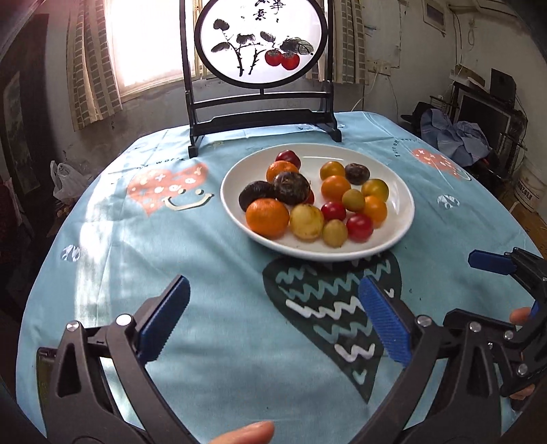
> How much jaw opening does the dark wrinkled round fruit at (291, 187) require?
4.0 cm
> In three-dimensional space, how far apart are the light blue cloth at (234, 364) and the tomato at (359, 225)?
17.8 cm
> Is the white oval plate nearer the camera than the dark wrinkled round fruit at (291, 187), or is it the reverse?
The dark wrinkled round fruit
